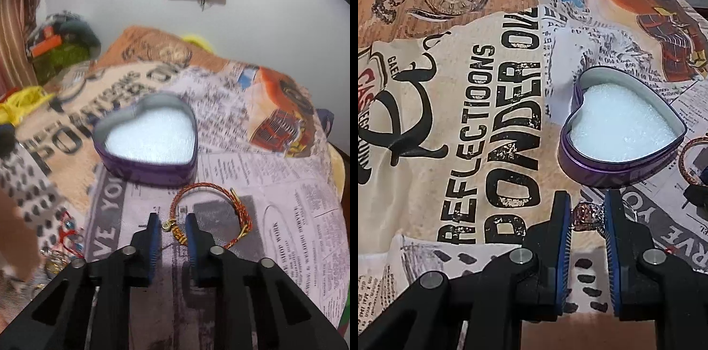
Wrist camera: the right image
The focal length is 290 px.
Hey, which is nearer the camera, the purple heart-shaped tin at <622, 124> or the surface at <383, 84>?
purple heart-shaped tin at <622, 124>

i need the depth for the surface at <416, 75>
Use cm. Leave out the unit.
24.3

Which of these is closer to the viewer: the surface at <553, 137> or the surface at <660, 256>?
surface at <660, 256>

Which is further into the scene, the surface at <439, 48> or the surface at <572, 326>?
surface at <439, 48>

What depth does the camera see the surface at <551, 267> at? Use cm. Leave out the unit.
8.0

